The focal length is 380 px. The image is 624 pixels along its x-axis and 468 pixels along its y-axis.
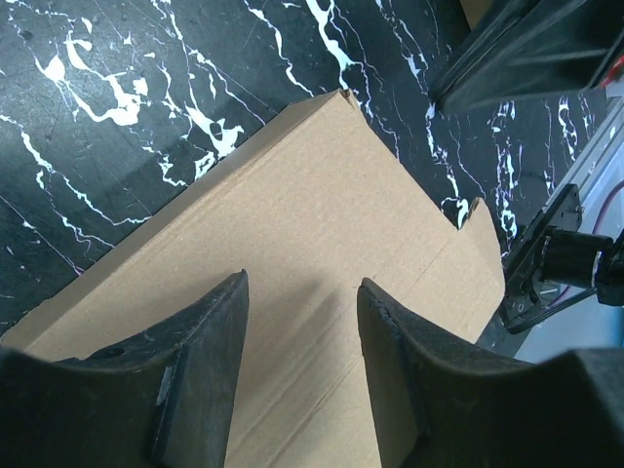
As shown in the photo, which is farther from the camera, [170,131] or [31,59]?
[170,131]

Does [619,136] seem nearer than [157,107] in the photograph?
No

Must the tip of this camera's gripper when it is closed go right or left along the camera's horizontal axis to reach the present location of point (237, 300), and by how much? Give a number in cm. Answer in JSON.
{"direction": "left", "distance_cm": 2.1}

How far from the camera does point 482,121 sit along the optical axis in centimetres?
34.6

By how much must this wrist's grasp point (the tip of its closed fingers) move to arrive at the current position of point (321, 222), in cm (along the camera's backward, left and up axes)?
(-1.6, -0.9, 2.5)

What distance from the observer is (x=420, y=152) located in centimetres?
30.3

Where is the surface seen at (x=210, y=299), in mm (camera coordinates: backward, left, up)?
(-114, 28, -19)

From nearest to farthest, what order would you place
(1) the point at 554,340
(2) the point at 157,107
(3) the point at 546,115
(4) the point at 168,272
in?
1. (4) the point at 168,272
2. (2) the point at 157,107
3. (3) the point at 546,115
4. (1) the point at 554,340

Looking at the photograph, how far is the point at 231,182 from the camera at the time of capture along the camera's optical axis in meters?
0.153

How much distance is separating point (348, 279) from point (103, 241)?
0.380 feet

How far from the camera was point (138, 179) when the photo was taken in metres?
0.184

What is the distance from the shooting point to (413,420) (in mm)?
70

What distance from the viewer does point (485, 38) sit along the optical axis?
0.618ft

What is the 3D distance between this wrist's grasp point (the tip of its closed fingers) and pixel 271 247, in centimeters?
2.0

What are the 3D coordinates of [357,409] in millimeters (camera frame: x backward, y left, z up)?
(-161, -22, -73)

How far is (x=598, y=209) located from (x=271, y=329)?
1.992 ft

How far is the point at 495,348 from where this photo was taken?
431 millimetres

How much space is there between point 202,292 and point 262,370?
39 millimetres

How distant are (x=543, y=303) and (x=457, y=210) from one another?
0.220 metres

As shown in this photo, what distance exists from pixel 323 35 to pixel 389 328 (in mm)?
202

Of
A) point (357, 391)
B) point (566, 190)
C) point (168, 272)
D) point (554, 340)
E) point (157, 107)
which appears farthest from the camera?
point (554, 340)

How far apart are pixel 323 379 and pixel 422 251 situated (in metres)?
0.076

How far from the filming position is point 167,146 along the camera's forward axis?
190 millimetres

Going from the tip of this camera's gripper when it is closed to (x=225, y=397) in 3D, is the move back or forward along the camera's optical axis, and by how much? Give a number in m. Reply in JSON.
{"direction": "back", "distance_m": 0.039}

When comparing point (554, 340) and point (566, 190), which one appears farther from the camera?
point (554, 340)

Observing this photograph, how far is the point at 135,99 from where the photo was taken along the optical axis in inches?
6.99

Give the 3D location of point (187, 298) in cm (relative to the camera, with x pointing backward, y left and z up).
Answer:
(-14.3, 4.4, -2.3)
